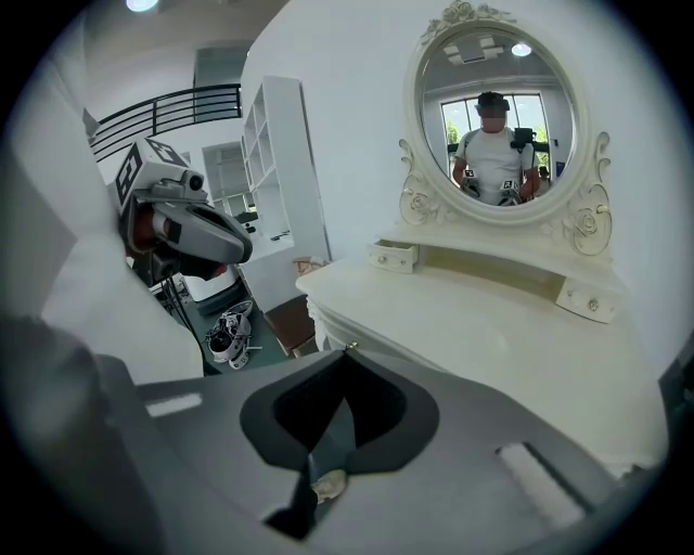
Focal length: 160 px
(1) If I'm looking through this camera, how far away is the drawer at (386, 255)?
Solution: Around 20.8 inches.
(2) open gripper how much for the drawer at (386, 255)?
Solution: Approximately 3.5 inches.
